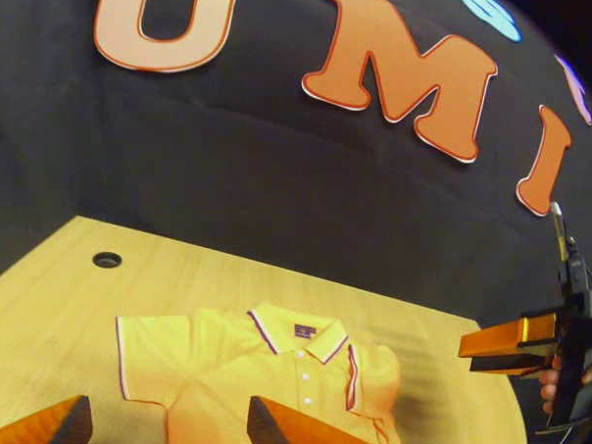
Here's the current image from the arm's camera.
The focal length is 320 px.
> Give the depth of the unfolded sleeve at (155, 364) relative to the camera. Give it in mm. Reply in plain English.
The depth is 333 millimeters.
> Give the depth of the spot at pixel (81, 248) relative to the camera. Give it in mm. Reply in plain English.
The depth is 528 millimeters.
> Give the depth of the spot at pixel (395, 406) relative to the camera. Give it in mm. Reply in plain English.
The depth is 414 millimeters.
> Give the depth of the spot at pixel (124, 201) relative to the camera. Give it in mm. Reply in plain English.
The depth is 613 millimeters.
